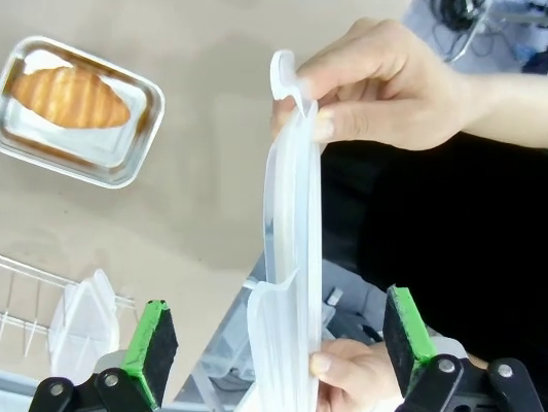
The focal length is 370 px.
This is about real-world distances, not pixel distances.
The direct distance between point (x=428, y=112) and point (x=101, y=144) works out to 37.5 cm.
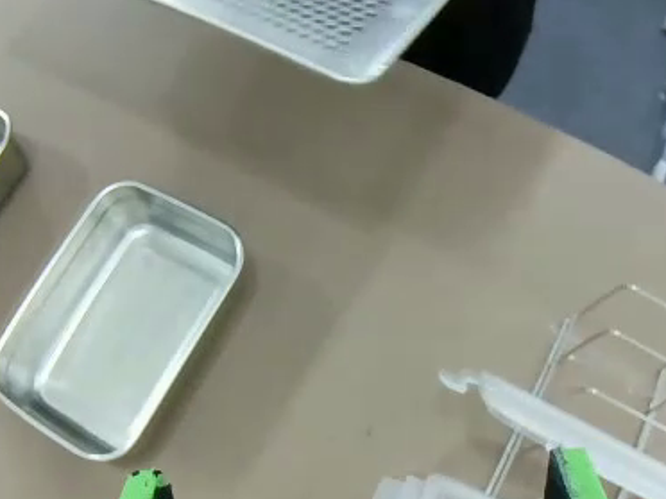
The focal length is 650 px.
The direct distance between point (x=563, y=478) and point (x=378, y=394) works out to 34.1 cm.
